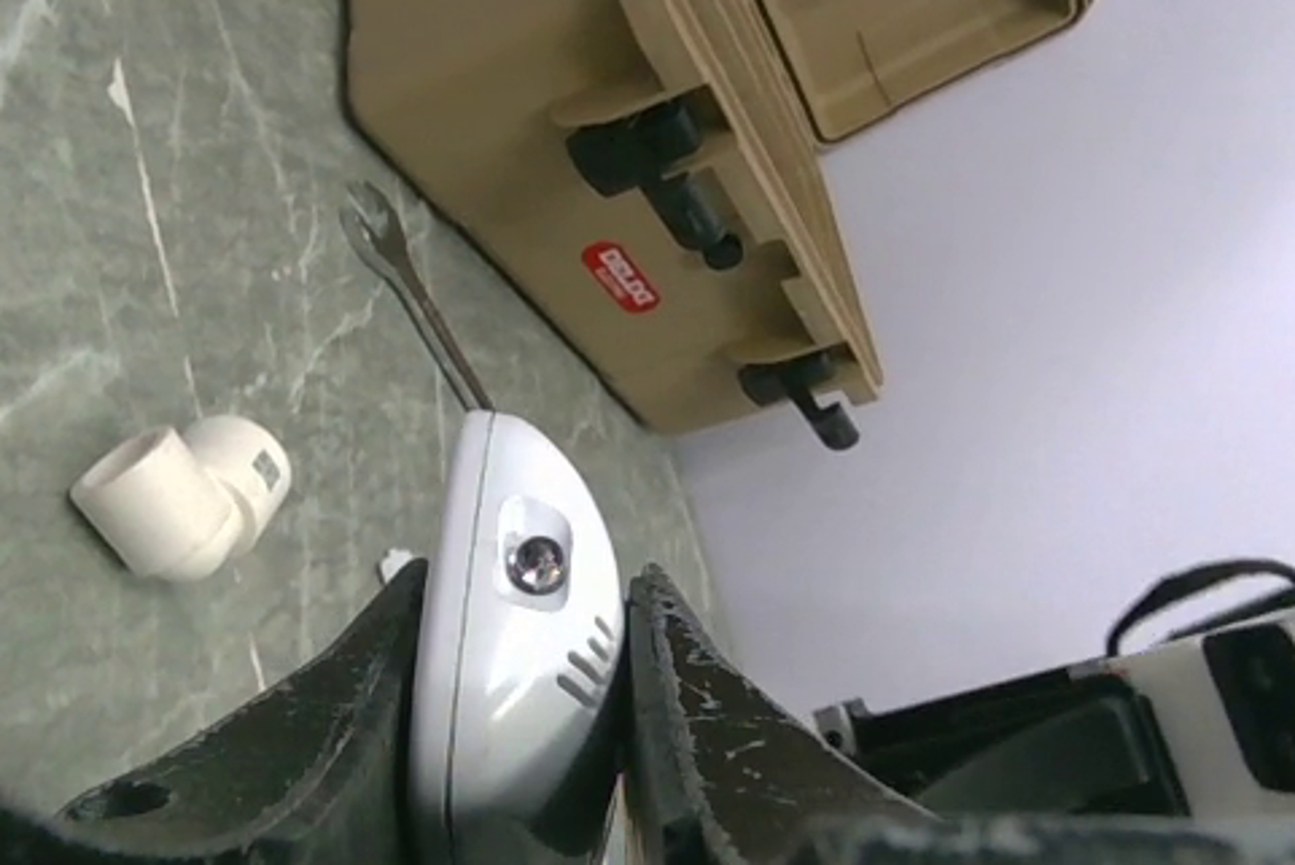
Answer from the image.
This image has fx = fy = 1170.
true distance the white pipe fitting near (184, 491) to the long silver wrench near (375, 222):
0.266m
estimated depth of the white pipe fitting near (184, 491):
0.329m
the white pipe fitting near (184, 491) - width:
0.058m
